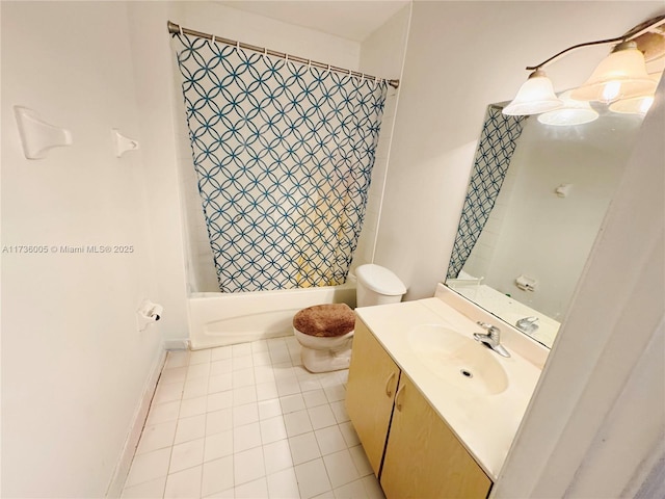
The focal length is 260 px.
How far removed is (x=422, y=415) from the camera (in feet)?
2.65

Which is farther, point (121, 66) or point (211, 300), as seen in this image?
point (211, 300)

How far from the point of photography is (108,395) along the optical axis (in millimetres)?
1038

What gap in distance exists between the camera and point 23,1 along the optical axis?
2.17ft

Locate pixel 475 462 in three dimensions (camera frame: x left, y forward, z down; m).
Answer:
(-0.35, 0.63, 0.52)

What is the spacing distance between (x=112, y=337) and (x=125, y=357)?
0.18 metres

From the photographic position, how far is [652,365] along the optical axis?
24 centimetres

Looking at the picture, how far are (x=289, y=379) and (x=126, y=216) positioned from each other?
4.29 ft

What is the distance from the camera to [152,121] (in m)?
1.43

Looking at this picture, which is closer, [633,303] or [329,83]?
[633,303]

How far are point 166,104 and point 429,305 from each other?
1.77 metres

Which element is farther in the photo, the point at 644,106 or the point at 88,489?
the point at 88,489

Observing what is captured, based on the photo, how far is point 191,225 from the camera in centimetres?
182

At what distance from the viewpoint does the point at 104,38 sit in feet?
3.38

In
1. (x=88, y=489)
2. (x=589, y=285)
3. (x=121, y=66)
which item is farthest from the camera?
(x=121, y=66)

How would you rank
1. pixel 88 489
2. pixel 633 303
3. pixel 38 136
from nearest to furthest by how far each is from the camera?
pixel 633 303 → pixel 38 136 → pixel 88 489

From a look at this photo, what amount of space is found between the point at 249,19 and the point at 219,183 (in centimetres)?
135

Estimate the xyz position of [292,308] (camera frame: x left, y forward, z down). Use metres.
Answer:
(0.31, 2.02, 0.46)

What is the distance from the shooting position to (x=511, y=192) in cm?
110

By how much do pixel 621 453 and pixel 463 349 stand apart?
885mm

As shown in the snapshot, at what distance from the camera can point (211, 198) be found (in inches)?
61.1

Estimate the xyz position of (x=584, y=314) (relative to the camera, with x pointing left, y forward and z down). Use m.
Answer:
(-0.30, 0.31, 0.08)

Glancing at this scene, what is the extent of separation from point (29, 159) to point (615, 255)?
3.86ft
